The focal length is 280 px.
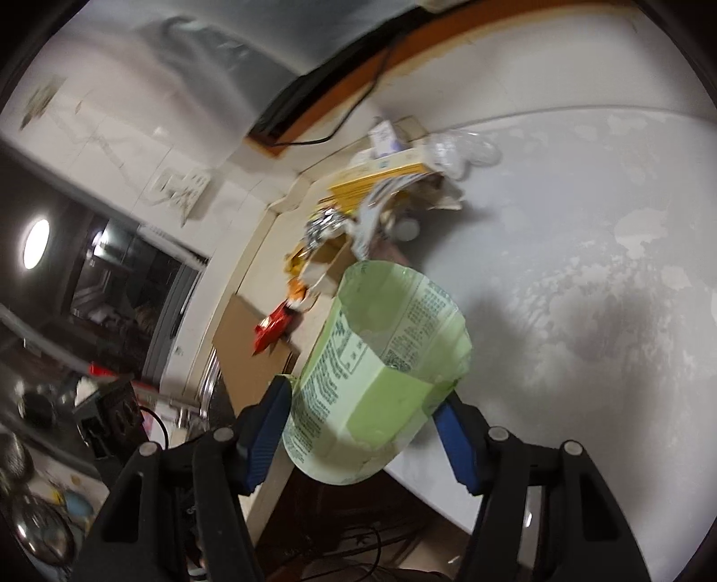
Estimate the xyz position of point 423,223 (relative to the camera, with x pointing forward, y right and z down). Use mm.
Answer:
(276, 68, -88)

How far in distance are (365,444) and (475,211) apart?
0.222 m

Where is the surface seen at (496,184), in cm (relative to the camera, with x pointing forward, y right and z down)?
(22.0, 13.1, -11.7)

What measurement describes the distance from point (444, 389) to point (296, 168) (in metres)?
0.674

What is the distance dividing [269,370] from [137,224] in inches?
24.43

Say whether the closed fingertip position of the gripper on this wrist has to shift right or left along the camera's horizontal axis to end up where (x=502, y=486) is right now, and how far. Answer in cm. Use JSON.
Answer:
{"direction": "right", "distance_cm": 3.5}

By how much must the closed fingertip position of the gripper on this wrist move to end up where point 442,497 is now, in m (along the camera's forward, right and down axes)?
(0.016, 0.054, 0.091)

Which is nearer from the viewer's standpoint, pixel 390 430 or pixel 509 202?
pixel 390 430

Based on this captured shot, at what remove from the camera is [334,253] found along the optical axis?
303 mm

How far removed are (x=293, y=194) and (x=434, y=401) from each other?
660 mm

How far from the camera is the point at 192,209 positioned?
2.073ft

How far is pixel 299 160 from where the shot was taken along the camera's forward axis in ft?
1.884

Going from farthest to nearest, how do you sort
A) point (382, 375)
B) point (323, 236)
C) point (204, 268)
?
point (204, 268) → point (323, 236) → point (382, 375)

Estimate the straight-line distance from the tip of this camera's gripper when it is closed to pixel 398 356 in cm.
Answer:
2.4

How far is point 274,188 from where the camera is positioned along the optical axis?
0.627 meters

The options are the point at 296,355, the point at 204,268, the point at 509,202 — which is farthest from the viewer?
the point at 204,268

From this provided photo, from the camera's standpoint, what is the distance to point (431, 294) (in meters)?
0.128

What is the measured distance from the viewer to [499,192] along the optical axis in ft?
0.704

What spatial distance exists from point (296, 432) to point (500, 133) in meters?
0.341

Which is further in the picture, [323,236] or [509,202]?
[323,236]

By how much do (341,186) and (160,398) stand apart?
68.7 centimetres

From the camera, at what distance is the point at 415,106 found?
297mm

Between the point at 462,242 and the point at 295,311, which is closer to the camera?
the point at 462,242

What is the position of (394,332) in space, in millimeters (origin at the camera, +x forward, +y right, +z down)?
(137, 18, 13)

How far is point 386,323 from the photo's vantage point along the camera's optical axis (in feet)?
0.450

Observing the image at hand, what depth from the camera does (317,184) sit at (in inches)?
24.09

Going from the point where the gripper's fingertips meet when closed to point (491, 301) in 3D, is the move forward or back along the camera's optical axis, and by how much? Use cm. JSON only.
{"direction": "forward", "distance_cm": 5.6}
